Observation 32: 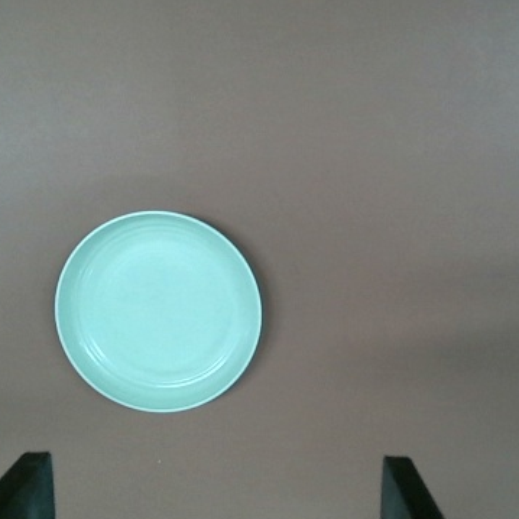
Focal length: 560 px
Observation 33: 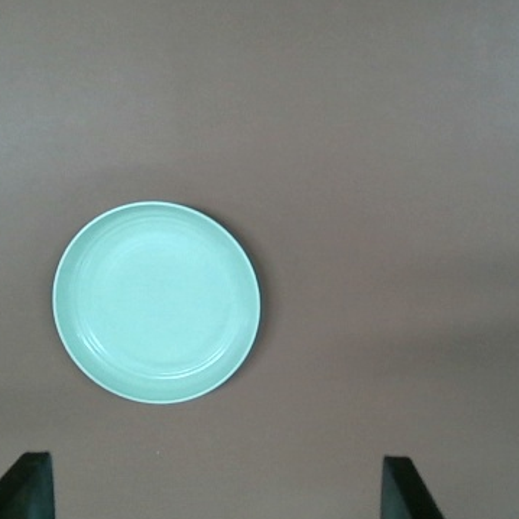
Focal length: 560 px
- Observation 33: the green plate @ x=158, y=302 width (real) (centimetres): 20
